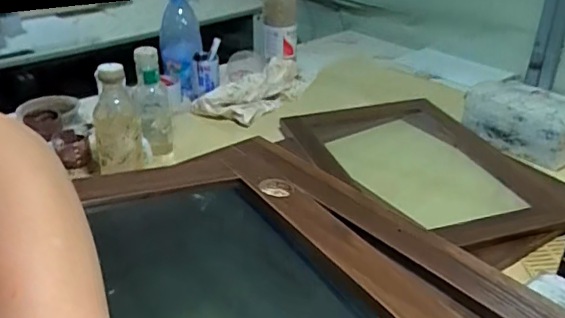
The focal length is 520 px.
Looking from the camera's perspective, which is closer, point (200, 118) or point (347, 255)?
point (347, 255)

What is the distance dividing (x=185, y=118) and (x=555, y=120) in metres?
0.750

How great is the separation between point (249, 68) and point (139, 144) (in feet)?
1.650

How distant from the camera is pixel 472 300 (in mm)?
412

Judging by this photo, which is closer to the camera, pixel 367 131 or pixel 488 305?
pixel 488 305

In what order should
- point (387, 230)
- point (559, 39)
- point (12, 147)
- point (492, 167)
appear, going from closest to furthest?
point (12, 147)
point (387, 230)
point (492, 167)
point (559, 39)

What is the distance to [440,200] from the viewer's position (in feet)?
3.836

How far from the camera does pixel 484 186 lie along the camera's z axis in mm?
1052

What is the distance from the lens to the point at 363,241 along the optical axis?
1.474 feet

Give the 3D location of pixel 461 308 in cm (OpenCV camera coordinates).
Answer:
(13.8, 11.5, 40.1)

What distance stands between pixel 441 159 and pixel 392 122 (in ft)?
0.403

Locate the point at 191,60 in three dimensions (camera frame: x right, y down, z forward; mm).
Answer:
(-217, -234, 1247)

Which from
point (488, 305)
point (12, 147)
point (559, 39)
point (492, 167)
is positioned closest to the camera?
point (12, 147)

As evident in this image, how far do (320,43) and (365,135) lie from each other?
1.502 ft

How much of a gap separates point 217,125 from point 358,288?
791mm

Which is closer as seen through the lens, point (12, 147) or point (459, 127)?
point (12, 147)

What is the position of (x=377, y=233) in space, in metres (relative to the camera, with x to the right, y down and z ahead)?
(0.087, 0.069, 0.480)

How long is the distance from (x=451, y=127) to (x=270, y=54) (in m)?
0.594

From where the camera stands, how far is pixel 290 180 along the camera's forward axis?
54.6 cm

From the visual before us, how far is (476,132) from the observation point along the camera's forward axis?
1.014 metres

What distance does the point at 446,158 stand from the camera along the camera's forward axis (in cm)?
103.0

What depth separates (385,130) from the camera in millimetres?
1043

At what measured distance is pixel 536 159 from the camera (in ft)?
3.158
